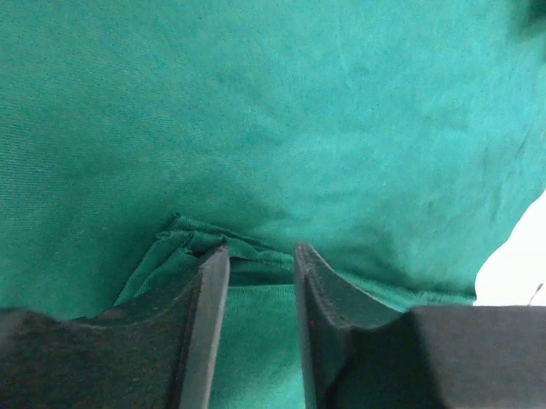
remaining fingertip advance to the dark green cloth at pixel (364, 129)	6 cm
the dark green cloth at pixel (364, 129) left-right relation to gripper	right
